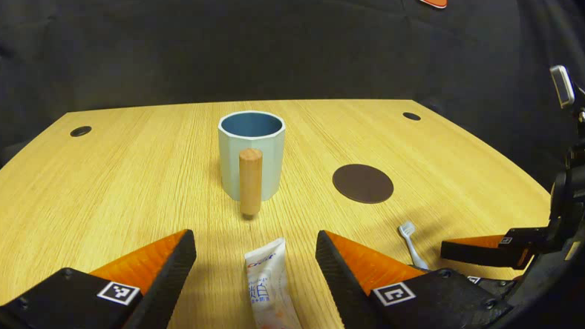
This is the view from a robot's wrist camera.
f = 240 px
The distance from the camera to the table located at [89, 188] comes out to 250 mm.
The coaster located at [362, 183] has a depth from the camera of 330 mm.
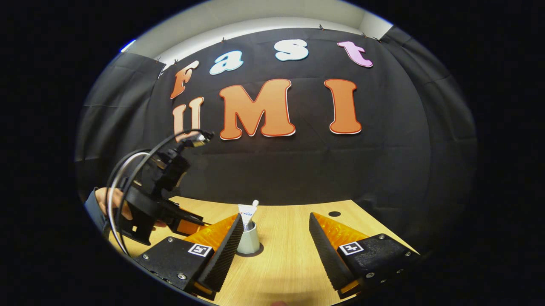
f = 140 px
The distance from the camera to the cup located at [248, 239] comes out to 269 mm.
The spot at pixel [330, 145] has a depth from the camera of 527 mm.
